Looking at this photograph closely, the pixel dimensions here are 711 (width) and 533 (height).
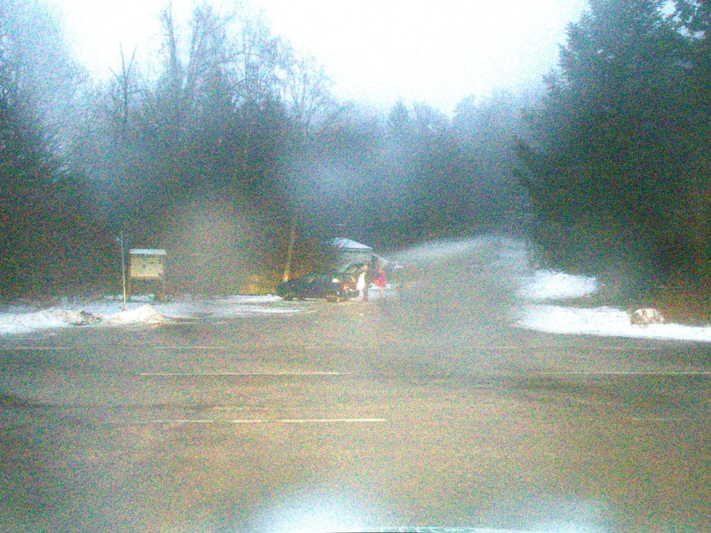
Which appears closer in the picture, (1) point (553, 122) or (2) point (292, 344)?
(2) point (292, 344)

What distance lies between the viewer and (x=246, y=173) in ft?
123

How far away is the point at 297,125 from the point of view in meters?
36.6

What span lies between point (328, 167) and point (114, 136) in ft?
42.5

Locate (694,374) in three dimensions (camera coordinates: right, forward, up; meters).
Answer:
(5.10, 10.63, -1.55)

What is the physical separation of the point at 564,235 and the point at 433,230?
1349 inches

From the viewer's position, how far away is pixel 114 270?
2983 cm

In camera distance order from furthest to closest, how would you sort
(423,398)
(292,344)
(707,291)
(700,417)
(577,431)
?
(707,291), (292,344), (423,398), (700,417), (577,431)

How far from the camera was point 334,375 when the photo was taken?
34.4 ft

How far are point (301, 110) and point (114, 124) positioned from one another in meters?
11.0

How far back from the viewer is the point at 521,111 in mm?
36981

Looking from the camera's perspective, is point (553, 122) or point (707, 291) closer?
point (707, 291)

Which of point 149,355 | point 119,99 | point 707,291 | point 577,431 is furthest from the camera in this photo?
point 119,99

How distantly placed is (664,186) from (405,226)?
36590 mm

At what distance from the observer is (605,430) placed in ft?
22.6

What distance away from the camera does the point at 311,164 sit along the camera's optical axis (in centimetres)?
3837

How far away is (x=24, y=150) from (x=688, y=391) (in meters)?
23.9

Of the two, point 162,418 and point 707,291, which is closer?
point 162,418

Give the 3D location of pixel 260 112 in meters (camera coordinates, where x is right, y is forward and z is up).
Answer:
(-4.84, 36.83, 7.51)

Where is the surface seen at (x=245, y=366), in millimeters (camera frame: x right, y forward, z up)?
(-1715, 11234, -1488)

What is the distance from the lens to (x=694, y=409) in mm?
7937

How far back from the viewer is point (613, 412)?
7648 mm

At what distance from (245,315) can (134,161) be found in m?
9.69
